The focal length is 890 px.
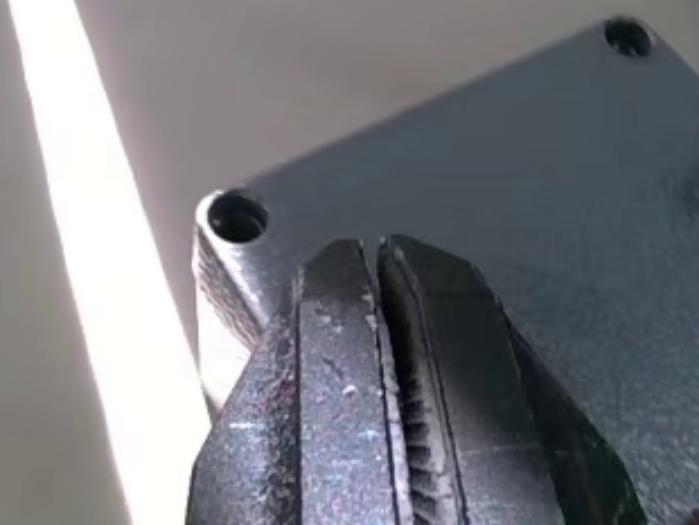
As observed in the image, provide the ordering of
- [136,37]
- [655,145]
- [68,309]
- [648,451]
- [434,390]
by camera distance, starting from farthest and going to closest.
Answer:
[136,37]
[68,309]
[655,145]
[648,451]
[434,390]

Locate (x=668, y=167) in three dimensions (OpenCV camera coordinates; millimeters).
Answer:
(43, -13, 123)

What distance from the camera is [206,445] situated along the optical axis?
0.223 ft

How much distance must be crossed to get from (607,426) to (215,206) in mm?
54

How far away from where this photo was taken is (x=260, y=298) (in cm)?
10.9

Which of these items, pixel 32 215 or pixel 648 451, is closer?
pixel 648 451

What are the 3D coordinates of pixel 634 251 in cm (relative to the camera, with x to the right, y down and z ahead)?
(3.6, -0.2, 11.5)

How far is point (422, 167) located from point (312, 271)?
39mm

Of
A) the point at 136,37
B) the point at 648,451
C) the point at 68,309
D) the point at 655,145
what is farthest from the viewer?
the point at 136,37

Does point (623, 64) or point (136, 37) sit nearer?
point (623, 64)

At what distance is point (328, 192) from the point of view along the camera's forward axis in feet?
0.382

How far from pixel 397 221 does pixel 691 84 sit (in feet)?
0.167

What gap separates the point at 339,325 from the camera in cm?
7.7

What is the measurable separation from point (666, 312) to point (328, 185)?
0.147ft

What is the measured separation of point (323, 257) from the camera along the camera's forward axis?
89 millimetres

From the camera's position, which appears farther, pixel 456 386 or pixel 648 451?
pixel 648 451

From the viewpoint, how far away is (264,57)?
0.637 feet

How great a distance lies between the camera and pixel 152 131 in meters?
0.178

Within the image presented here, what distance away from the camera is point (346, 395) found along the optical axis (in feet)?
0.229

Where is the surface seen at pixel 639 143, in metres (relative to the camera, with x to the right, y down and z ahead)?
(0.040, -0.017, 0.124)

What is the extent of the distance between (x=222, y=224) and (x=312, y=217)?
0.012m

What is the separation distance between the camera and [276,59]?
0.195m
